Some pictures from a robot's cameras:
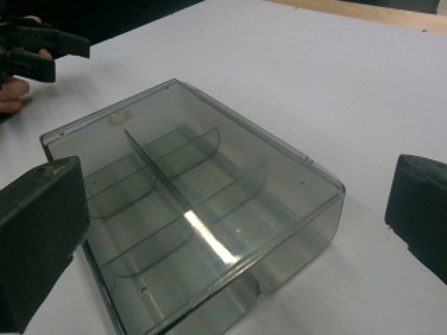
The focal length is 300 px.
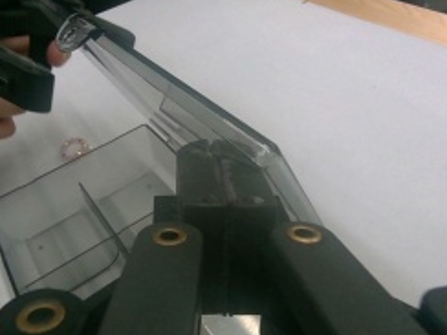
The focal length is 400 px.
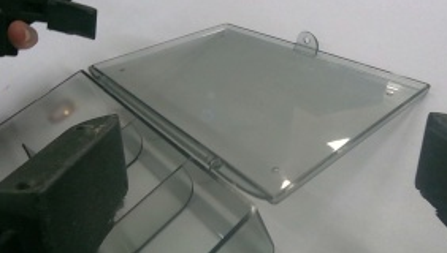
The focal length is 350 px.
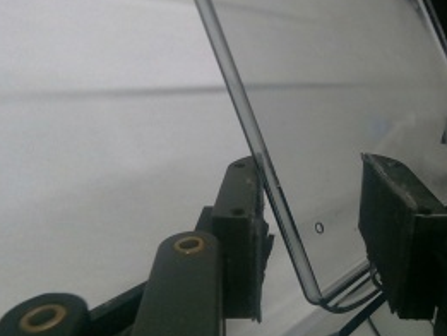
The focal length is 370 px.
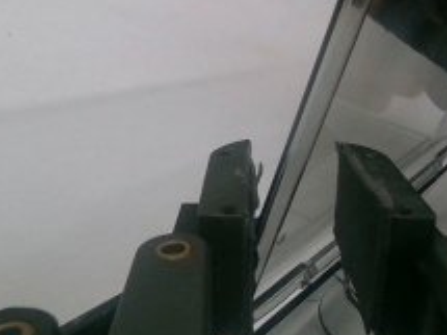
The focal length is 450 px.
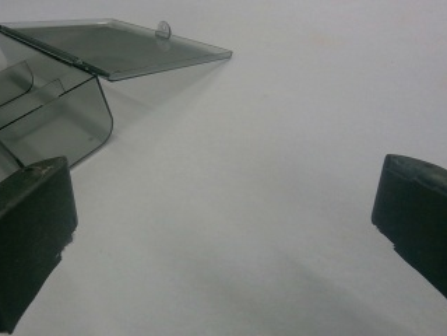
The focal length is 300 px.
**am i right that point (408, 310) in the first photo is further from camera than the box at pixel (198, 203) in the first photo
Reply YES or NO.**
NO

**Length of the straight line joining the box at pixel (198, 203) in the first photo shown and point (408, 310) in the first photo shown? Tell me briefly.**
About 13.8 cm, straight-line.

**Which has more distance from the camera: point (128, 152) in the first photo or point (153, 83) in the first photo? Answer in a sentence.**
My answer is point (153, 83) in the first photo.

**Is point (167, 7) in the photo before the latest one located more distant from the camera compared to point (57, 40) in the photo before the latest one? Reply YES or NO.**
YES

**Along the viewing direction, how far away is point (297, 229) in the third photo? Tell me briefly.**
Around 15.6 cm.

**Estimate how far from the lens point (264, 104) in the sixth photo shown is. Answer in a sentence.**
Point (264, 104) in the sixth photo shown sits about 21.3 cm away.

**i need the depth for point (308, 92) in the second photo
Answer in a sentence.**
I'd say 37.2 cm.

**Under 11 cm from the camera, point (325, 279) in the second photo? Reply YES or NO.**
YES

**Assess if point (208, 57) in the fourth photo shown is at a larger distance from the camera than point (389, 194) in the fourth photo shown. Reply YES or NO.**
YES

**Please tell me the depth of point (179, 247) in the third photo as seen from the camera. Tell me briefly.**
Depth: 17.0 cm.

